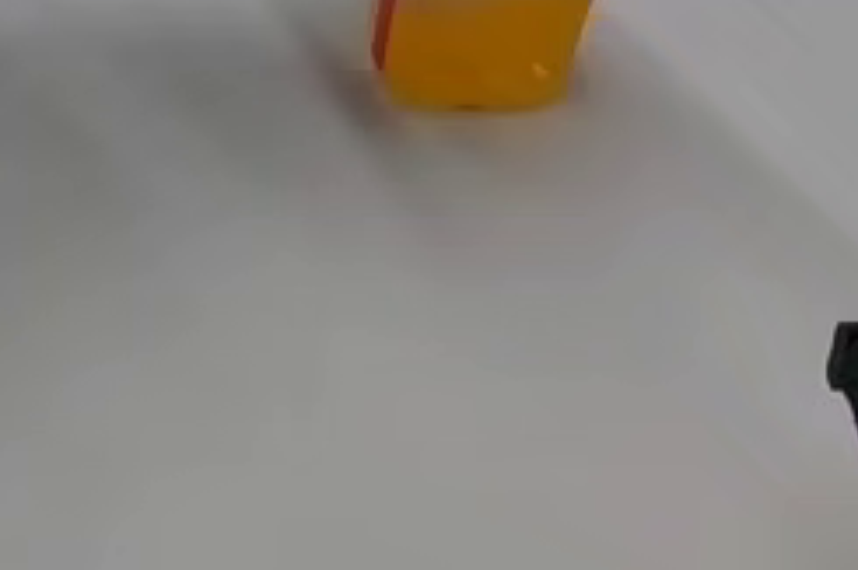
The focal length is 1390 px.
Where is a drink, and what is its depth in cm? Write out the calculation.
Position in the image: (481, 19)
Edge pixels: (379, 24), (583, 24)
Apparent size = 583 − 379 = 204 px
True size ≈ 5.6 cm
Depth = focal length × true size / apparent size = 1390 × 5.6 / 204 = 38.2 cm
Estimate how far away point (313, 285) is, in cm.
33.8
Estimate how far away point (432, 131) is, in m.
0.389
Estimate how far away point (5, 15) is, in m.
0.422
